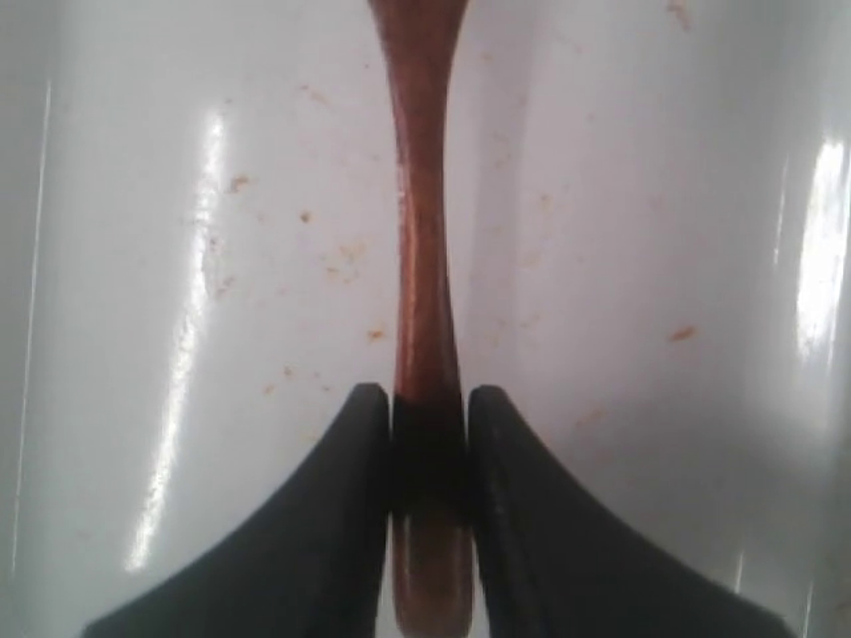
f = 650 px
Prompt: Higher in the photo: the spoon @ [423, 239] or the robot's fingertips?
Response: The spoon @ [423, 239].

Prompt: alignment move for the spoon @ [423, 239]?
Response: Right by 0.1 cm, then up by 4.2 cm.

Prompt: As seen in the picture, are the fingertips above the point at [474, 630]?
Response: Yes.

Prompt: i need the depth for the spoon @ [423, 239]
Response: 10.7 cm.

